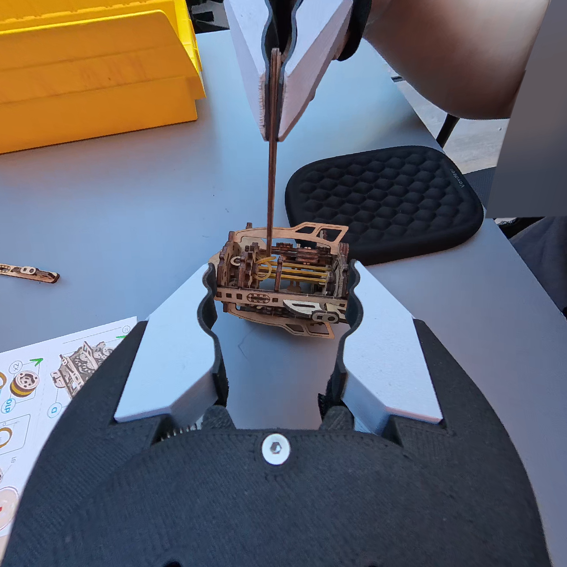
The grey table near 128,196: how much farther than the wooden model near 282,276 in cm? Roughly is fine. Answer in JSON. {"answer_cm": 11}
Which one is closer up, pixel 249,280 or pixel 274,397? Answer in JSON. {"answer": "pixel 249,280"}
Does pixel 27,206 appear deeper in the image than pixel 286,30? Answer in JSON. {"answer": true}
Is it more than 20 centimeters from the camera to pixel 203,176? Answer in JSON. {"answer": true}
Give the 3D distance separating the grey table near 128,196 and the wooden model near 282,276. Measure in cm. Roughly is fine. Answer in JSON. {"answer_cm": 22}
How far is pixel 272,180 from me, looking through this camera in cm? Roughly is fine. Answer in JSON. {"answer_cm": 14}
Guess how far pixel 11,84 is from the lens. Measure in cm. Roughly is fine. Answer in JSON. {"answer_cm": 23}
